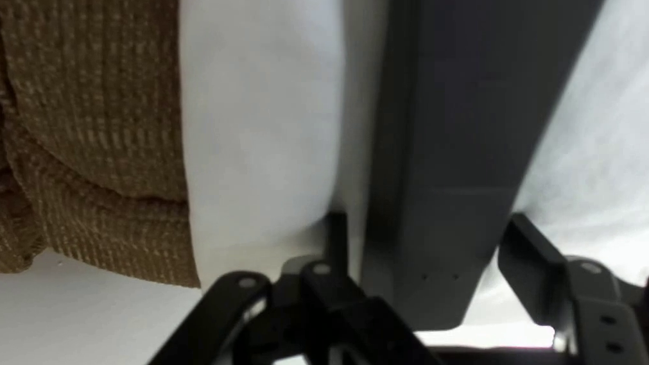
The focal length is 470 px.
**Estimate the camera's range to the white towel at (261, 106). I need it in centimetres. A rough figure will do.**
About 13 centimetres

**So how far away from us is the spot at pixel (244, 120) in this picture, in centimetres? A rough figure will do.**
About 13 centimetres

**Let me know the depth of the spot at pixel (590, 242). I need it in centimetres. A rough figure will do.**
About 16 centimetres

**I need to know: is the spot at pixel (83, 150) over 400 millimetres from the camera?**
No

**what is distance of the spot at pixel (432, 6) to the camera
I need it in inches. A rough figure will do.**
About 4 inches

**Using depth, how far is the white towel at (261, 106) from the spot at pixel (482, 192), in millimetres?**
About 65 millimetres

